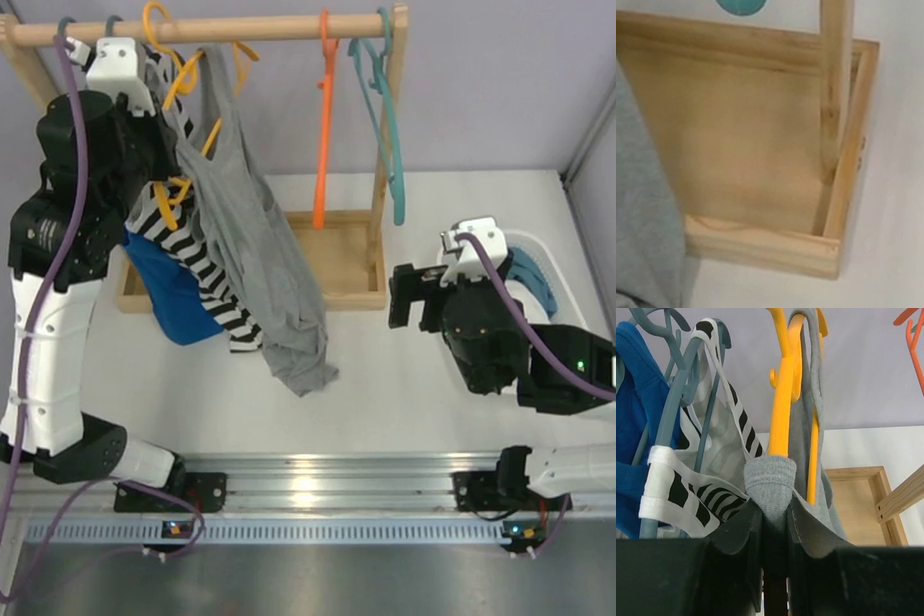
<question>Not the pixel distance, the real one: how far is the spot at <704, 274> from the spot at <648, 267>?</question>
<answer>2.4in</answer>
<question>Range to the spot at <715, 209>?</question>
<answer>22.7in</answer>
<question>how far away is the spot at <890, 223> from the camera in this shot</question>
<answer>22.0in</answer>
